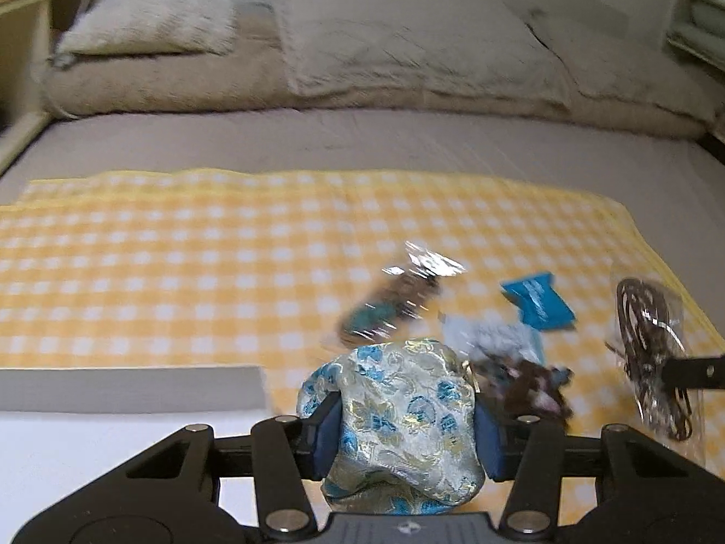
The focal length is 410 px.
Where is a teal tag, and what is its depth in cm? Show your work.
Pixel: (386, 306)
Endpoints: (347, 319), (396, 313)
Span in the image = sqrt((396 - 347)**2 + (319 - 313)**2) = 49 px
Actual span ~ 4.6 cm
Distance = focal length * actual span / span in the image = 410 * 4.6 / 49 = 38.5 cm
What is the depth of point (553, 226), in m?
0.551
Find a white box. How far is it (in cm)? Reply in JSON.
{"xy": [97, 433], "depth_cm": 22.3}
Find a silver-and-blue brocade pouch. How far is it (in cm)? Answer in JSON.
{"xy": [404, 410], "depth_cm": 13.4}
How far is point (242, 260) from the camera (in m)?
0.397
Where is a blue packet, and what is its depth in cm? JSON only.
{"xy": [541, 301], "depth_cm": 40.5}
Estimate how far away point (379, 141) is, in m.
0.648
